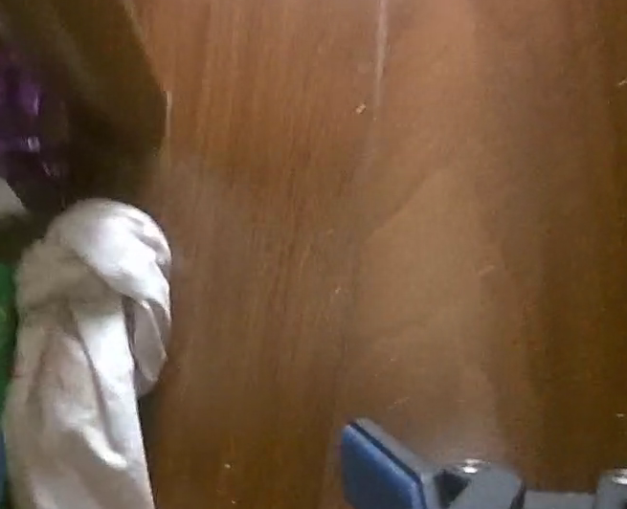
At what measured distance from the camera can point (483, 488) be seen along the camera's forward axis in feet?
0.30

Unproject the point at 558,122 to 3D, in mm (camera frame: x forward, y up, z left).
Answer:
(218, 42, -80)

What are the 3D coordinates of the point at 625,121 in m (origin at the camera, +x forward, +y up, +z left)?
(0.218, 0.043, -0.105)

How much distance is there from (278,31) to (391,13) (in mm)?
38

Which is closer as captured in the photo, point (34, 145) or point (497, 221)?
point (34, 145)

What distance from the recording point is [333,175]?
0.21m

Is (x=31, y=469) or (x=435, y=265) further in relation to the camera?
(x=435, y=265)

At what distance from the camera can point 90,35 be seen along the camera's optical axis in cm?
14.9

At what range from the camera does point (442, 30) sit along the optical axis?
22.4 cm

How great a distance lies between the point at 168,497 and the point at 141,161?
0.339ft

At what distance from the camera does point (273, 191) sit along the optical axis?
0.703ft

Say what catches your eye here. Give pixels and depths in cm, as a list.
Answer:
- knotted whitish rag [93,364]: 17.3 cm
- wooden floor [477,94]: 22.0 cm

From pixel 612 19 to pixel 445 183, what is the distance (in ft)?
0.29

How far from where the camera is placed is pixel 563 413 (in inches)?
7.93

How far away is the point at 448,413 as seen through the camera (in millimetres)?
202

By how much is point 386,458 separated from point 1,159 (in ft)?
0.43

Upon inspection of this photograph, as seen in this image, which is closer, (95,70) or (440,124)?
(95,70)

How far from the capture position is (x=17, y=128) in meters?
0.18
